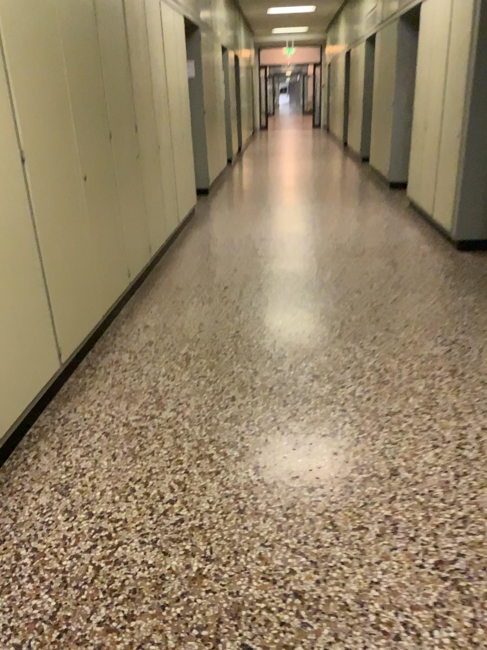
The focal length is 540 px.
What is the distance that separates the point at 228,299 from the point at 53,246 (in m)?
1.59

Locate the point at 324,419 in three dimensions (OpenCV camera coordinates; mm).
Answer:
(374, 459, 2459)

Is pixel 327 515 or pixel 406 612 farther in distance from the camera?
pixel 327 515

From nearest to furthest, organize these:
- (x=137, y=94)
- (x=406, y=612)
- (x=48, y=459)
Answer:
1. (x=406, y=612)
2. (x=48, y=459)
3. (x=137, y=94)

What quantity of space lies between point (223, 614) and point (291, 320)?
7.31ft

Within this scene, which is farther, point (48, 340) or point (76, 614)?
point (48, 340)

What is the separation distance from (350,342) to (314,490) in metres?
1.34

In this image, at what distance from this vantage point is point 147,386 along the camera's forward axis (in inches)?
110

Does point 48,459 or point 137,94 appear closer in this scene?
point 48,459

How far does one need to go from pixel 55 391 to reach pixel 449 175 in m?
3.77

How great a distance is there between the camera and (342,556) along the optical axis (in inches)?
67.6

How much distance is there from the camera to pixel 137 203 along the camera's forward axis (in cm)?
411

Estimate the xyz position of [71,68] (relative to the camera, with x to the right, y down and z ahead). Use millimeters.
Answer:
(-902, -1311, 2848)

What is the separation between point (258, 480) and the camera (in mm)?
2078

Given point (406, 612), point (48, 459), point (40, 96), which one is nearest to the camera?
point (406, 612)

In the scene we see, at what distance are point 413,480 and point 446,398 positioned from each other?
650 millimetres

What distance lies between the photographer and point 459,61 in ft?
14.6

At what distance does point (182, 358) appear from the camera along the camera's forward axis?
10.2 ft

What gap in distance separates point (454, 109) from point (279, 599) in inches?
170

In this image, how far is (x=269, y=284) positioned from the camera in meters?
4.24

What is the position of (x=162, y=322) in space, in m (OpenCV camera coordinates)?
(-0.53, 0.03, 3.61)

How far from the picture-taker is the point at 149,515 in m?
1.91

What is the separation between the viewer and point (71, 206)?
2818 mm
